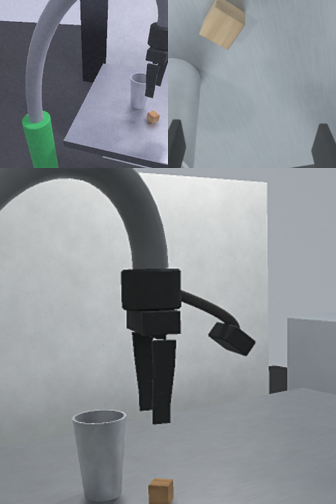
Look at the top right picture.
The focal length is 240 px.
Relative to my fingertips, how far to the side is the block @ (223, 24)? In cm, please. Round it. Left: 2cm
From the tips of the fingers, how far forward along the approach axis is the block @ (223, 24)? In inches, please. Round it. 4in
